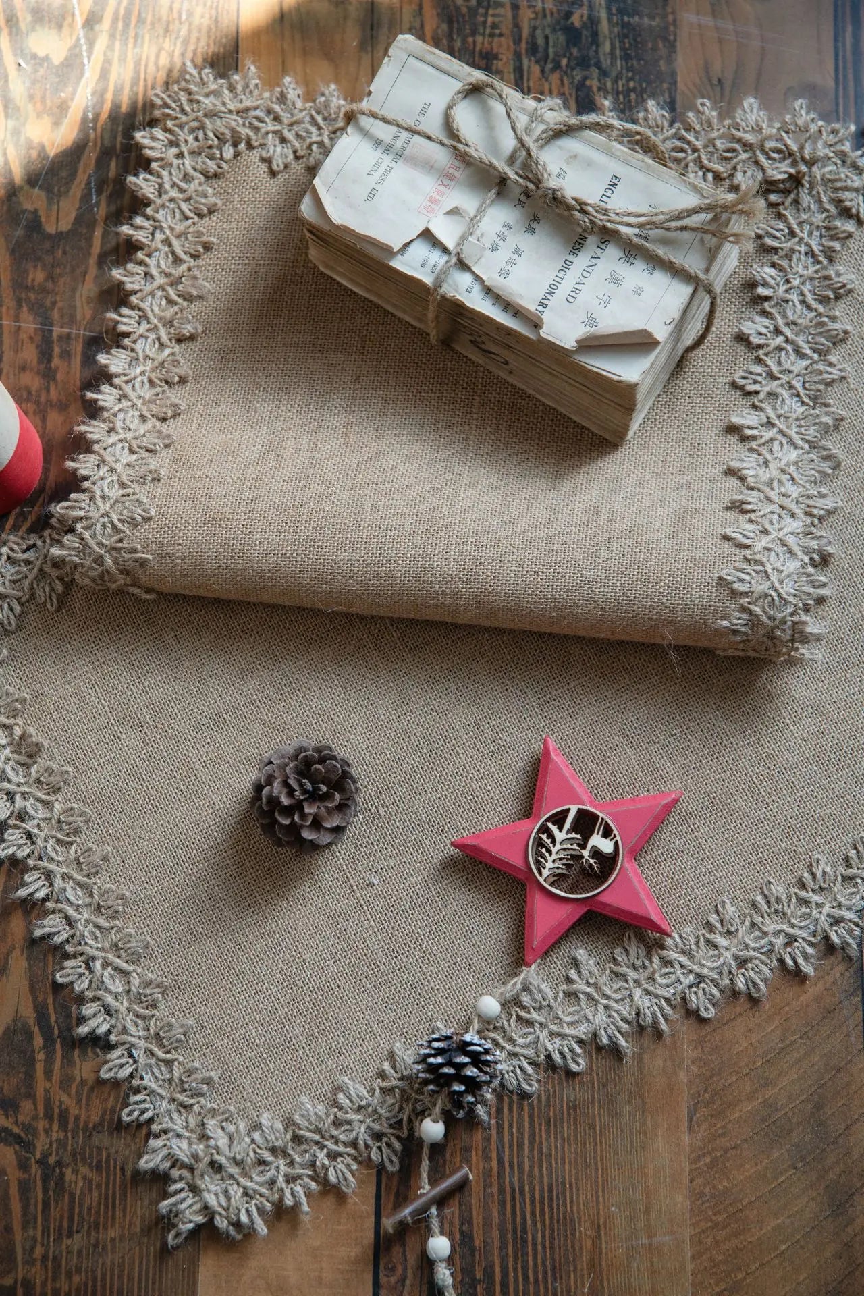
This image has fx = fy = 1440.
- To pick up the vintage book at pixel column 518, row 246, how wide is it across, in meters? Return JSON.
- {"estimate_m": 0.098}
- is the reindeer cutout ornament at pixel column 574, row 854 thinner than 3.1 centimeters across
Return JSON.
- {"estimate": false}
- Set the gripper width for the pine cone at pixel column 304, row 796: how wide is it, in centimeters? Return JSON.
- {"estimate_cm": 4.2}
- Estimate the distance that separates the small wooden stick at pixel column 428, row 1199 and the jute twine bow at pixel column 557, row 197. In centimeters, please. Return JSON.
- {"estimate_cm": 38.7}
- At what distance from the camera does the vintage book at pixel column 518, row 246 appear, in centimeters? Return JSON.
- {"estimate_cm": 56.1}
